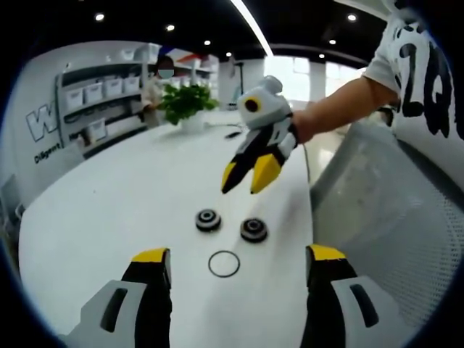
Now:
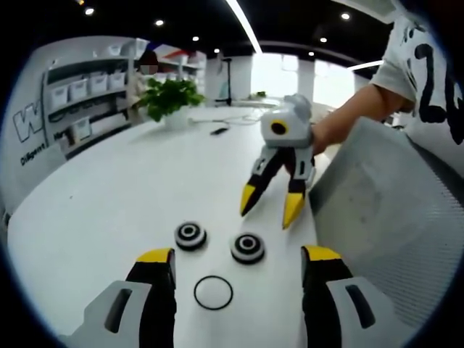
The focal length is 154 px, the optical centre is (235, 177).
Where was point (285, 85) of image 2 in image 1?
[297, 88]
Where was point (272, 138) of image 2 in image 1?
moved
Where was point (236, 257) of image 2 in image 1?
[244, 236]
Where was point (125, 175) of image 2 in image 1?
[148, 172]
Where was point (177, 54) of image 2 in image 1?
[190, 58]
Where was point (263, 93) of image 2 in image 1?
hidden
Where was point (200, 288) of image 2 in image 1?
[213, 260]
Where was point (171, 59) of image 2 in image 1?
[184, 63]
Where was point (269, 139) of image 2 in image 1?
moved
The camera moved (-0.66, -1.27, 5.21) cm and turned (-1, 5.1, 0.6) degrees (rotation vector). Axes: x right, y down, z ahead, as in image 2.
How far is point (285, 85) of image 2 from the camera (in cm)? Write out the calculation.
Match in image 1: (297, 88)
Lens distortion: too large to triangulate
Depth by eye ≈ 401.5 cm
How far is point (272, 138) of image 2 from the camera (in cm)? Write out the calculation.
Match in image 1: it moved, so can't triangulate
Depth by eye ≈ 23.5 cm
